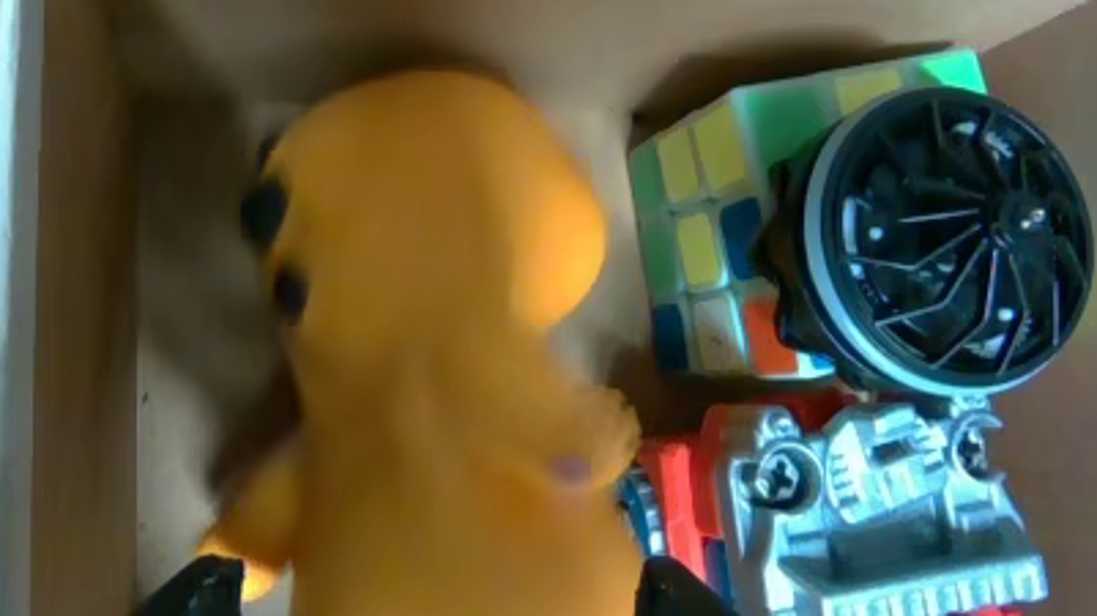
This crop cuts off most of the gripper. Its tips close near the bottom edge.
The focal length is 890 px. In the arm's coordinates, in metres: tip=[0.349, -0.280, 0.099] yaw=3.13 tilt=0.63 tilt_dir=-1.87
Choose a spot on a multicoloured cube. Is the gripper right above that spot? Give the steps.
Multicoloured cube: pixel (704, 165)
Going straight down, the gripper lands at: (372, 567)
Error right in the image ≈ 0.071 m
Error up in the image ≈ 0.072 m
Image right, in the arm's axes = (cos(yaw), sin(yaw)) = (cos(3.13), sin(3.13)) = (-1.000, 0.012)
Image up, in the arm's axes = (-sin(yaw), cos(yaw)) = (-0.012, -1.000)
Move = error right × image right + error up × image up = 0.071 × (-1.000, 0.012) + 0.072 × (-0.012, -1.000) = (-0.072, -0.071) m
Target = tip + move = (0.349, -0.280) + (-0.072, -0.071) = (0.277, -0.351) m
Length of the move = √((-0.072)² + (-0.071)²) = 0.101 m
Lined up (within 0.02 m)? 0.101 ≥ 0.02, so no
